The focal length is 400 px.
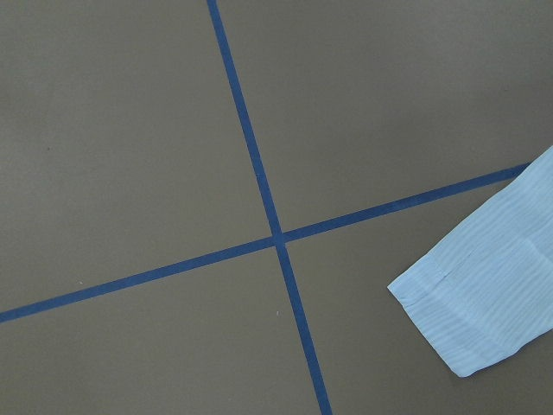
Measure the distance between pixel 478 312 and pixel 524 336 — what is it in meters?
0.04

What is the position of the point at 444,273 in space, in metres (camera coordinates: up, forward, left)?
(-0.060, 0.375, -0.156)

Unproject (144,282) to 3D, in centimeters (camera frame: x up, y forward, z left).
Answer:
(-7.2, 39.8, 13.1)

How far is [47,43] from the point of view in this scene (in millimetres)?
449

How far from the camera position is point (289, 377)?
37.4 cm

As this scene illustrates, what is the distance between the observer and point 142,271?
40.0cm

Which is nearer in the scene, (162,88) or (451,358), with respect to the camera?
(451,358)

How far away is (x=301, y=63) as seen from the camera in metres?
0.42

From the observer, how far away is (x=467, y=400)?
0.36 m

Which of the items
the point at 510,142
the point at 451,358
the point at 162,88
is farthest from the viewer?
the point at 162,88

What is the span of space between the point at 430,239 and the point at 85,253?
0.34 m

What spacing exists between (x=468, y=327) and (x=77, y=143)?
1.409 ft

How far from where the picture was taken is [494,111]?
397 mm

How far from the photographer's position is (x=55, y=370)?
0.39 m

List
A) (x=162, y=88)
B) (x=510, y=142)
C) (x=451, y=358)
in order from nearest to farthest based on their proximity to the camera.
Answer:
(x=451, y=358)
(x=510, y=142)
(x=162, y=88)

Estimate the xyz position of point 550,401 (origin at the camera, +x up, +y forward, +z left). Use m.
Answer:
(-0.170, 0.353, -0.242)

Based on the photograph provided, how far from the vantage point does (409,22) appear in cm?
41.8

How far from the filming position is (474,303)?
1.209ft

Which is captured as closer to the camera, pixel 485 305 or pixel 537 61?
pixel 485 305

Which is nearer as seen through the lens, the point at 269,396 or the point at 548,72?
the point at 269,396

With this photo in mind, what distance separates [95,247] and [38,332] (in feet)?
0.33

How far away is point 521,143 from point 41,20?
1.742ft

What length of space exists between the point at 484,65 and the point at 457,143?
0.09 metres
